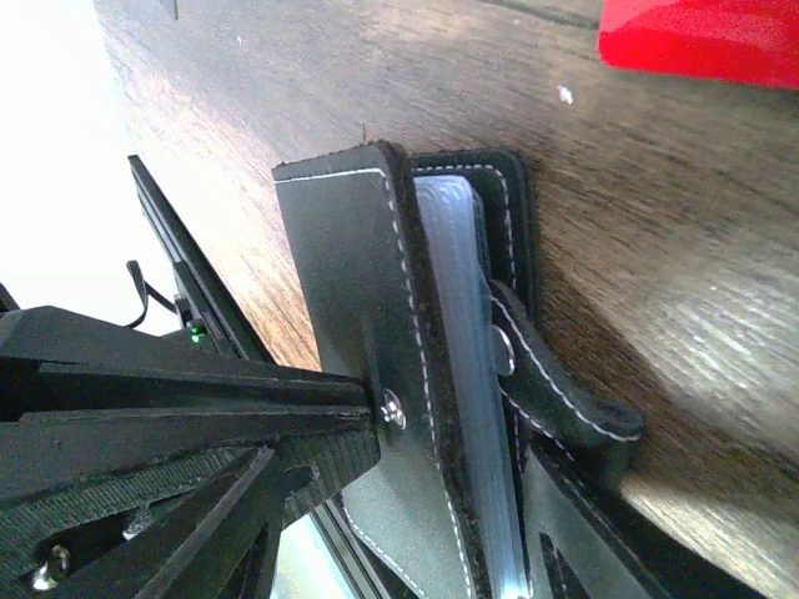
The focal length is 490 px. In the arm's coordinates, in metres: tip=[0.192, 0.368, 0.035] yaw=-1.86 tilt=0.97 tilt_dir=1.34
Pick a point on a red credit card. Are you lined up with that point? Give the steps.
Red credit card: at (728, 40)
Where the gripper would land if it went straight down: (409, 472)
Offset right in the image ≈ 0.028 m
Offset up in the image ≈ 0.075 m
Image right, in the arm's axes = (cos(yaw), sin(yaw)) = (cos(-1.86), sin(-1.86)) = (-0.285, -0.958)
Image up, in the arm's axes = (-sin(yaw), cos(yaw)) = (0.958, -0.285)
Move = offset right * image right + offset up * image up = 0.028 * (-0.285, -0.958) + 0.075 * (0.958, -0.285) = (0.064, -0.048) m
New position = tip + move = (0.192, 0.368) + (0.064, -0.048) = (0.256, 0.320) m
Distance to move = sqrt(0.064^2 + (-0.048)^2) = 0.080 m
Lined up (within 0.02 m)? 0.080 >= 0.02, so no
